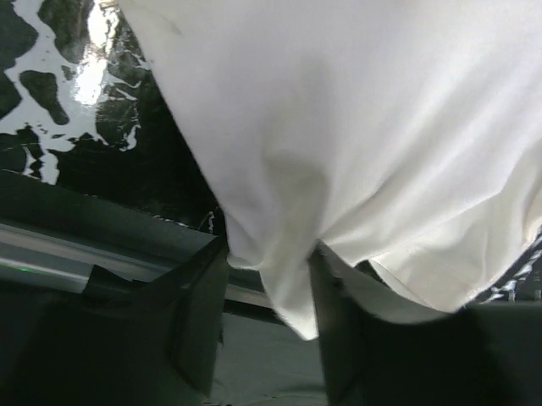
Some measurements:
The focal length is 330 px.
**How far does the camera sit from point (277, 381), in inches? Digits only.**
8.4

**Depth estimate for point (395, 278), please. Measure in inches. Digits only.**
7.2

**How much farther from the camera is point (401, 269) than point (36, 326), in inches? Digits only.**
5.7

